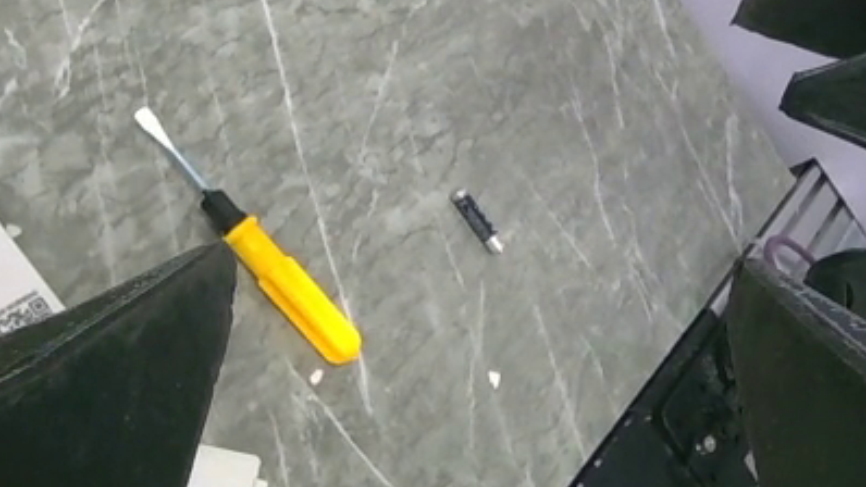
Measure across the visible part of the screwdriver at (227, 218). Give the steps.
Physical size ≈ 15.0 cm
Edge pixels: (136, 117), (353, 357)
Size in the image = √((353 - 136)² + (357 - 117)²) = 324 px
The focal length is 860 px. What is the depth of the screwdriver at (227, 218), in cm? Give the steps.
Distance from the camera = focal length · physical size / size in the image = 860 · 15.0 / 324 = 39.8 cm
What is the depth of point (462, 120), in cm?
52.8
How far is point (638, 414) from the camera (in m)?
0.520
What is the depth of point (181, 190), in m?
0.390
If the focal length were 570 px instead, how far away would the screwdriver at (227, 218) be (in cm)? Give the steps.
Distance from the camera = focal length · physical size / size in the image = 570 · 15.0 / 324 = 26.4 cm
